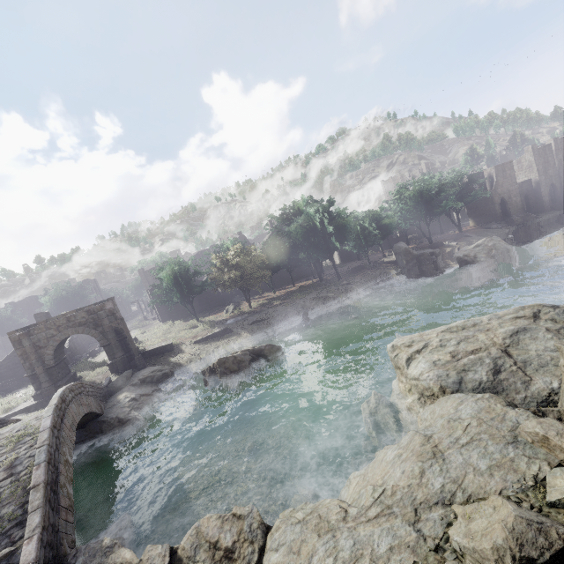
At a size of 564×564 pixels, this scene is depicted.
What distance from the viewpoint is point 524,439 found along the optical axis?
674cm

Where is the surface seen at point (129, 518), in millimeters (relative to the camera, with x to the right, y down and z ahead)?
(-5471, 8515, 10148)

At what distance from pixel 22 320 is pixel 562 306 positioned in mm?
76646

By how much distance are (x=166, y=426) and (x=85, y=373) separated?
1534 centimetres

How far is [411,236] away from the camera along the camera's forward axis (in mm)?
63062

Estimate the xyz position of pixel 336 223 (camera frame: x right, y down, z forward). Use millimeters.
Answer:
(7423, -8027, 38625)

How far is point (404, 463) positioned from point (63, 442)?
12.2 m

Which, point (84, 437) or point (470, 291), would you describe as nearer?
point (84, 437)

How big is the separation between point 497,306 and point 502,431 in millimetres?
18976

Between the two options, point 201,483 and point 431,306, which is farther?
point 431,306

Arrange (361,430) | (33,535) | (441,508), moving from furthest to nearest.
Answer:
(361,430) → (33,535) → (441,508)

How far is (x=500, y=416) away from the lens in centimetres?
750

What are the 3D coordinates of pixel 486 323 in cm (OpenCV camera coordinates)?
(808, 165, 1112)

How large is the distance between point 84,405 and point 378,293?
28331 mm

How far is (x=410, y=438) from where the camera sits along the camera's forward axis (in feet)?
26.3

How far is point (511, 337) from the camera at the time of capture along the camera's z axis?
10180 mm

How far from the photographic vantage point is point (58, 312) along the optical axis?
5566cm

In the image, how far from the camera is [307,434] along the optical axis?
13234 millimetres

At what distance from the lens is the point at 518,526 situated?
4598 millimetres

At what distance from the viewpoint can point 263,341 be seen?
26531mm

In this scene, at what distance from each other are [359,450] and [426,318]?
1412 centimetres

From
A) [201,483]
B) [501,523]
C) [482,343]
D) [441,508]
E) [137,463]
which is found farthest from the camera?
[137,463]

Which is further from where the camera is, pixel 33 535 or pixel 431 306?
pixel 431 306
